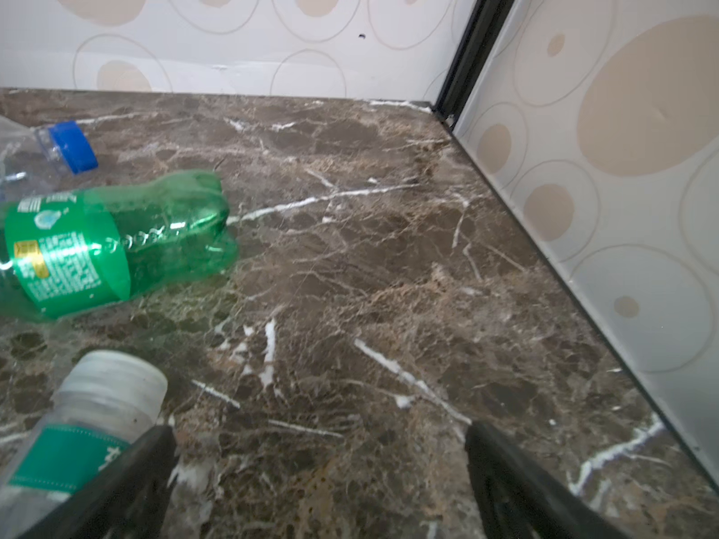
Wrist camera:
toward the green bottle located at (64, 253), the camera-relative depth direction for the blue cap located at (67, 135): closer
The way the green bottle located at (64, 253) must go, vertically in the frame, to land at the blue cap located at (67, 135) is up.
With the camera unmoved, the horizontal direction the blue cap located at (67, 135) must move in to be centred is right.
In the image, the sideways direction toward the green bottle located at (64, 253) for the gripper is left.
